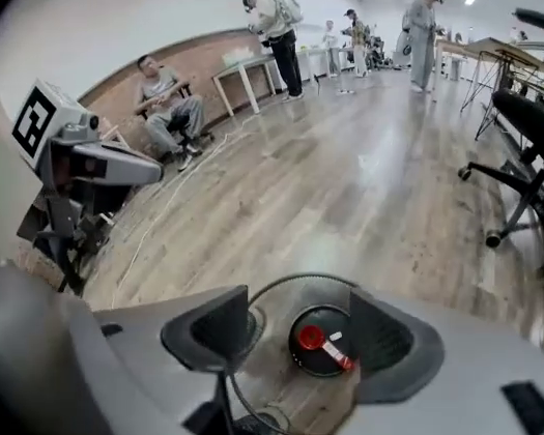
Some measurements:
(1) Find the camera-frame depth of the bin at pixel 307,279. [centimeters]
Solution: About 47.5 cm
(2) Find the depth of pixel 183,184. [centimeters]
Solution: About 122.3 cm
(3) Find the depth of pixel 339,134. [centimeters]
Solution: About 94.4 cm
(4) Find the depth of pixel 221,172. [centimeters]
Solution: About 111.6 cm
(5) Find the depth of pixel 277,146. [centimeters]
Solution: About 108.8 cm
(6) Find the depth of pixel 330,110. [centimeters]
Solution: About 130.6 cm
